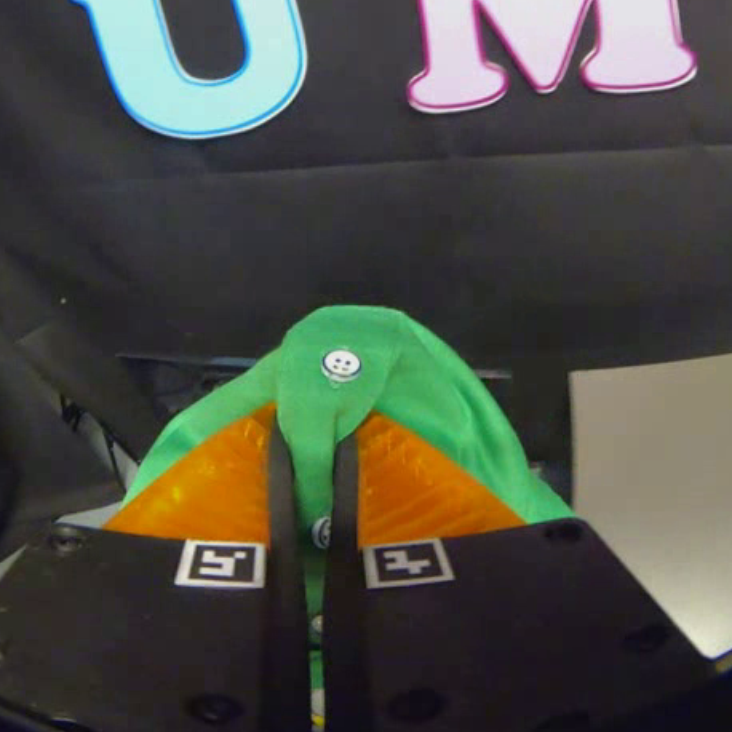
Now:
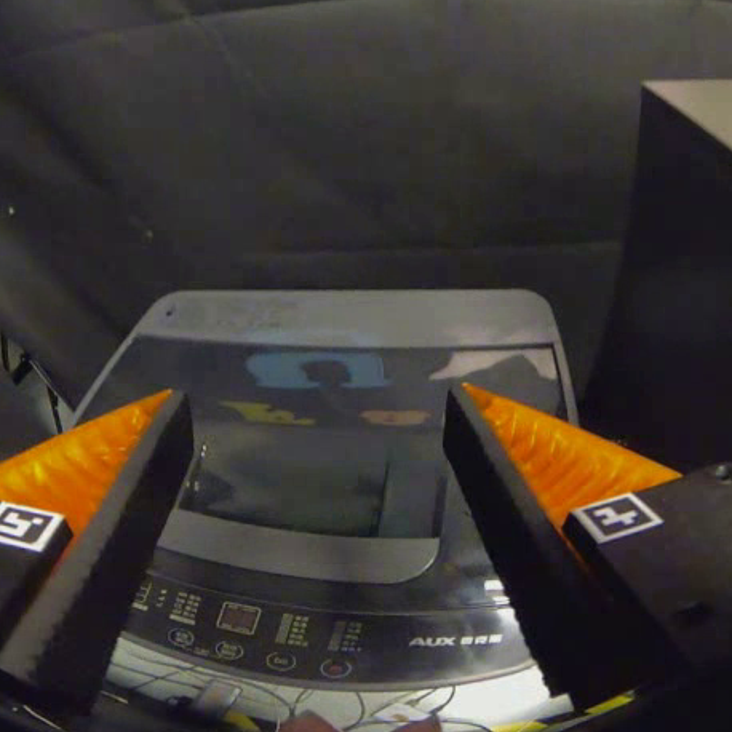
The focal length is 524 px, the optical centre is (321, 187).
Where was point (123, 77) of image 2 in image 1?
[155, 218]
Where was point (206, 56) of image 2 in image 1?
[229, 207]
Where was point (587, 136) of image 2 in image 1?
[575, 277]
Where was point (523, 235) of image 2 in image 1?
[514, 351]
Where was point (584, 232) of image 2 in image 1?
[569, 348]
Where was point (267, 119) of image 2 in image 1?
[287, 260]
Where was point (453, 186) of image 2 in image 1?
[452, 315]
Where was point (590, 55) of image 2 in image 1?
[584, 209]
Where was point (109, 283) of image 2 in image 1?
[157, 367]
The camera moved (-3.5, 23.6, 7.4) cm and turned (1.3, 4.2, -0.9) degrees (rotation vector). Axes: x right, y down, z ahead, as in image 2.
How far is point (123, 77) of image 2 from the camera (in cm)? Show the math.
Match in image 1: (155, 218)
Lens distortion: too large to triangulate
Estimated depth ≈ 66.0 cm
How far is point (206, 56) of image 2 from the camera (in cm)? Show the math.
Match in image 1: (229, 207)
Lens distortion: too large to triangulate
Estimated depth ≈ 63.2 cm
